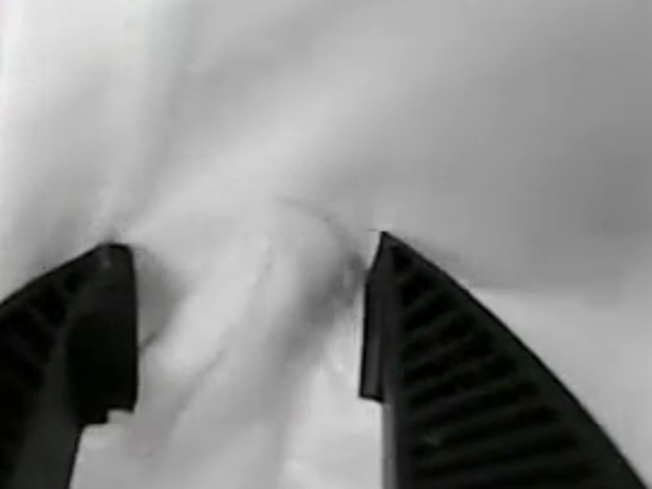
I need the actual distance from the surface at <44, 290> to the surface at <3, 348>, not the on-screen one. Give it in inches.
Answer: 0.4 inches
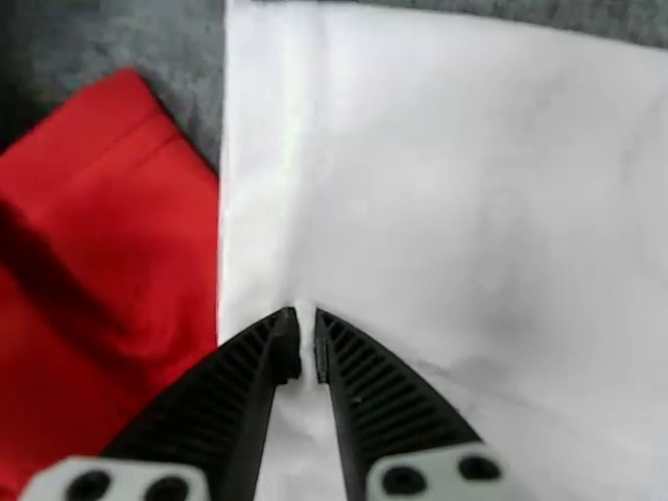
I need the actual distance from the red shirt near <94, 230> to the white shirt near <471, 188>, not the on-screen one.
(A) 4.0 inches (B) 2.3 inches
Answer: A
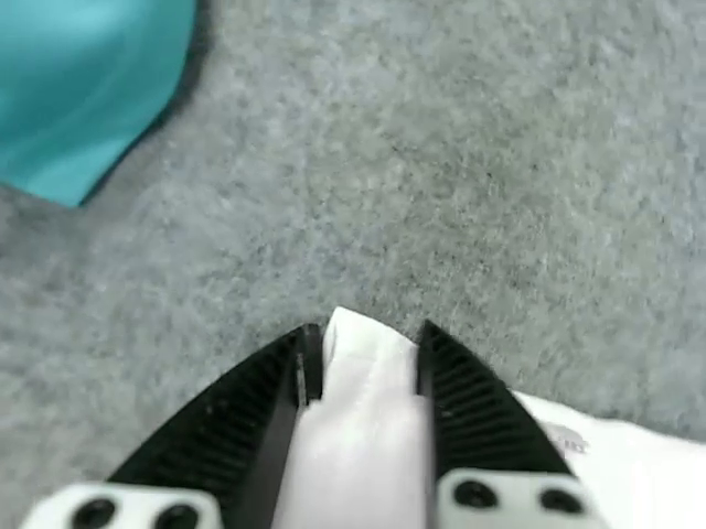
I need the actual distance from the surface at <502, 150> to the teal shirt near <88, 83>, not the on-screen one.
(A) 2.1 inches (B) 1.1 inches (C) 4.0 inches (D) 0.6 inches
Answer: C
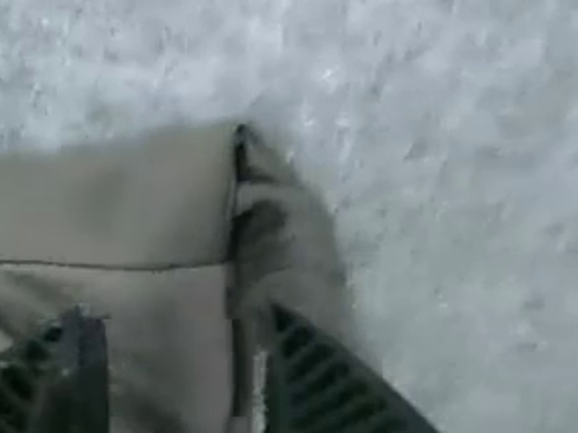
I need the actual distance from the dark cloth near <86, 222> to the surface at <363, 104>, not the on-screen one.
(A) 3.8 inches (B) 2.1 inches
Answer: B
